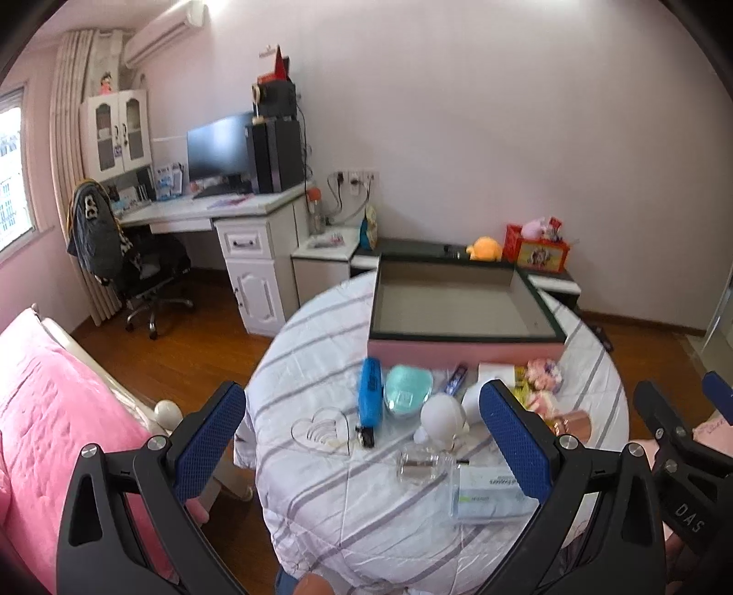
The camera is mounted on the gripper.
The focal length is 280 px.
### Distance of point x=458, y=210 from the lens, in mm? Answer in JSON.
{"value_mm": 1416}

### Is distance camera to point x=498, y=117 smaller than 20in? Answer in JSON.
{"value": false}

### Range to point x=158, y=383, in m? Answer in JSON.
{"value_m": 1.168}

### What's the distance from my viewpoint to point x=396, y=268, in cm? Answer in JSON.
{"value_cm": 54.1}

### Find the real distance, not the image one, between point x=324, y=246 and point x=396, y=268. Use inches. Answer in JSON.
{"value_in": 36.3}

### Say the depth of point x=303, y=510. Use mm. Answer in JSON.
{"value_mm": 212}

